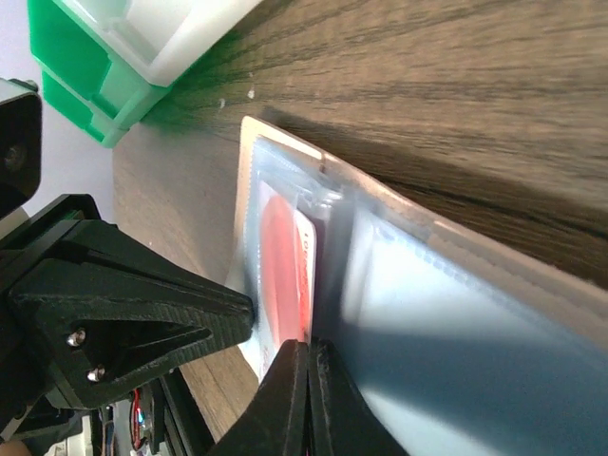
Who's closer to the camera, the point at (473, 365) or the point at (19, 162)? point at (473, 365)
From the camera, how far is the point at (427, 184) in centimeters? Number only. 8.4
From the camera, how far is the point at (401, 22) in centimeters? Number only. 8.8
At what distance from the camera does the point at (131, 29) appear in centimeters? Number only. 14.0
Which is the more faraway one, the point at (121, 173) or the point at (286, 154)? point at (121, 173)
